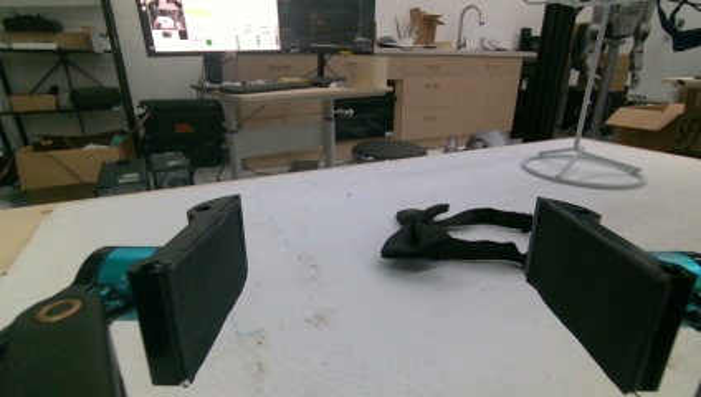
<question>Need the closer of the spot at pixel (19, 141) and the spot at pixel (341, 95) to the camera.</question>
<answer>The spot at pixel (341, 95)</answer>
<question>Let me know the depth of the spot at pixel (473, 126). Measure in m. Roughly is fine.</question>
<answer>3.3 m</answer>
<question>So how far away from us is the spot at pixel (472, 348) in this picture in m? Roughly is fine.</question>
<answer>0.2 m</answer>
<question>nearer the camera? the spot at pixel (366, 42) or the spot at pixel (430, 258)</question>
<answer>The spot at pixel (430, 258)</answer>
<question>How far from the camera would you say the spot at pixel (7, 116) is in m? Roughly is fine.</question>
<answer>2.3 m</answer>
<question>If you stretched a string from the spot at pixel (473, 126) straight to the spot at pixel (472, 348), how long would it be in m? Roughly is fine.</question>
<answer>3.4 m</answer>
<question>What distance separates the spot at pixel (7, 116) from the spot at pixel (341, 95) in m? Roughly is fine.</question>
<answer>2.3 m</answer>
